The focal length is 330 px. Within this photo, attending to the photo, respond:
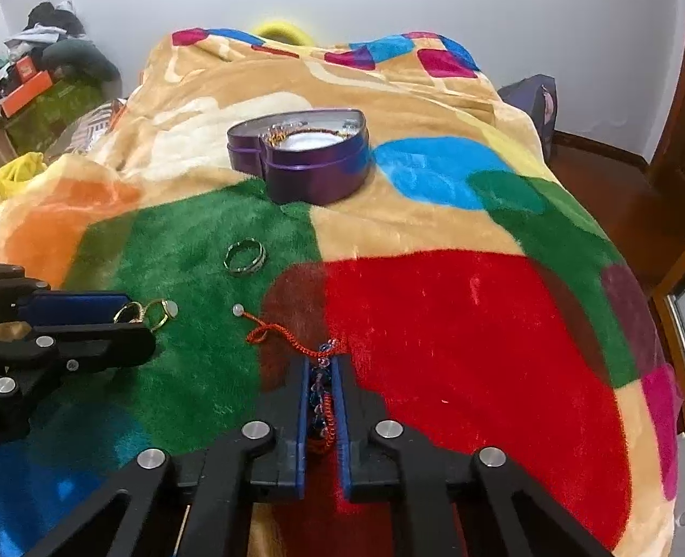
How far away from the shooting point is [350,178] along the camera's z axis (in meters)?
0.190

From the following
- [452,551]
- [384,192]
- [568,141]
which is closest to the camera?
[452,551]

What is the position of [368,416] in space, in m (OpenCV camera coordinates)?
(0.008, 0.038, 0.086)

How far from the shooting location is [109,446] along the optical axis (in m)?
0.091

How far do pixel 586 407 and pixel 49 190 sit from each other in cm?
38.0

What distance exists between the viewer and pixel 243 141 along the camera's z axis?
0.198m

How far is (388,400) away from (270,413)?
4.5cm

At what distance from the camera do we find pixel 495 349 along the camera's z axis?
0.120 metres

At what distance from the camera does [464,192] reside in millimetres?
194

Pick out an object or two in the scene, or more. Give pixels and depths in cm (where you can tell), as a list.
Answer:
- patchwork blanket (460,347): 12.2 cm
- red cord bracelet (294,343)

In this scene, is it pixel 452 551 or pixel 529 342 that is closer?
pixel 452 551

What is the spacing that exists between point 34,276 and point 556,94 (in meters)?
1.545

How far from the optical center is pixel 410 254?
15.2 cm

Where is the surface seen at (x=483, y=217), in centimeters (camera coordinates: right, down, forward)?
(8.0, -3.4, 17.6)

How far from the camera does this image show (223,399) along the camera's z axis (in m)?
0.112

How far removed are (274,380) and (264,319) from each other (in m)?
0.029

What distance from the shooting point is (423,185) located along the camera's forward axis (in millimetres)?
201

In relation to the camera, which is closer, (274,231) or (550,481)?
(550,481)
